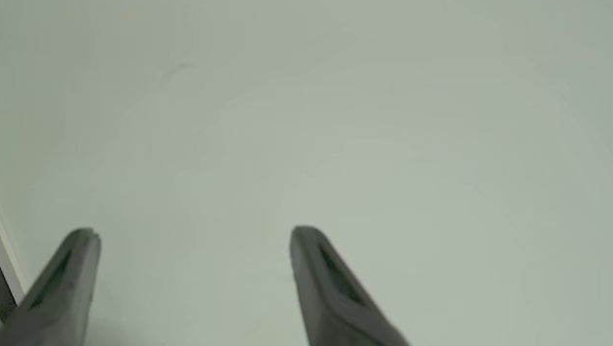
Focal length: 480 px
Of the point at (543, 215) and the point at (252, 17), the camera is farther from the point at (543, 215).
